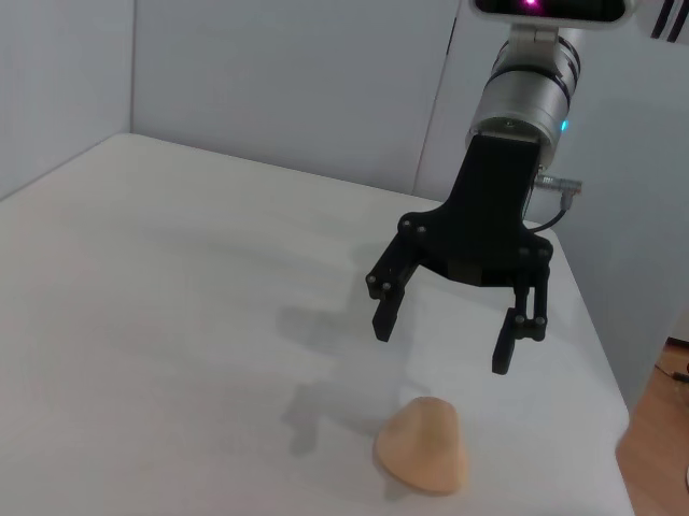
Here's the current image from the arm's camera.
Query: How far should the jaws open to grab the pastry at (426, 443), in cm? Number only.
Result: 5.8
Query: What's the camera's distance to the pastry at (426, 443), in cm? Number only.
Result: 41.7
